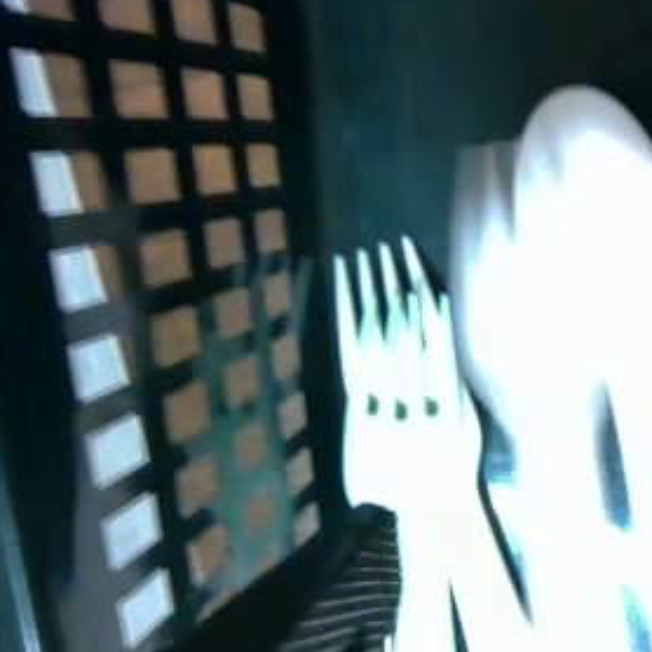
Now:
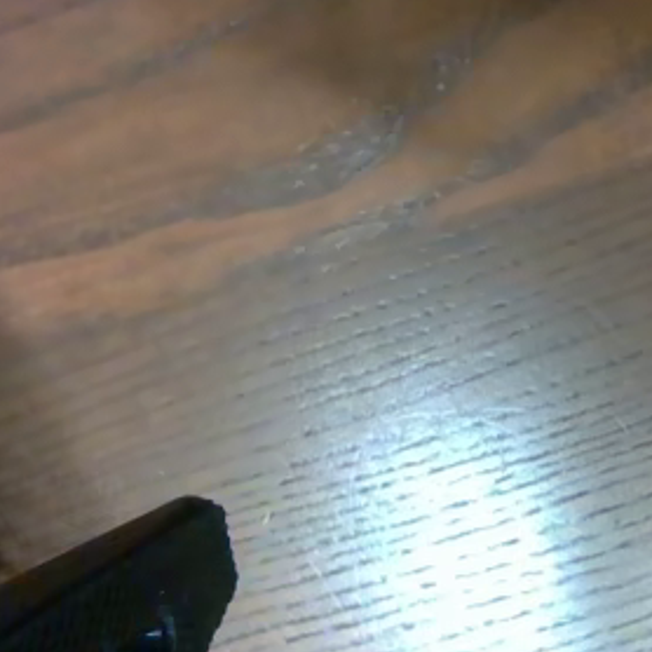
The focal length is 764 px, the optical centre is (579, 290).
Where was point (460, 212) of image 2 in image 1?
out of view
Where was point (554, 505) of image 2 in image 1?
out of view
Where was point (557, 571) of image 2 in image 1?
out of view
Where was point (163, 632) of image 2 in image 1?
on the gripper
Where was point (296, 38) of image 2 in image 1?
out of view
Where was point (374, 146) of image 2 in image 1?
out of view
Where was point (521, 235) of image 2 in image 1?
out of view
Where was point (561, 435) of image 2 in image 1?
out of view
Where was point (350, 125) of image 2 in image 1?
out of view
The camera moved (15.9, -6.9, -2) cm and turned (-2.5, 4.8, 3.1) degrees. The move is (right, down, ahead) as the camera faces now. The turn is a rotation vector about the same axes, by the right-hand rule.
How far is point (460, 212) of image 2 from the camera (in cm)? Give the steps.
In image 1: out of view, so can't triangulate
Depth: about 17.0 cm
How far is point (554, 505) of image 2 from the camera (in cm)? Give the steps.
In image 1: out of view, so can't triangulate
Depth: about 18.6 cm
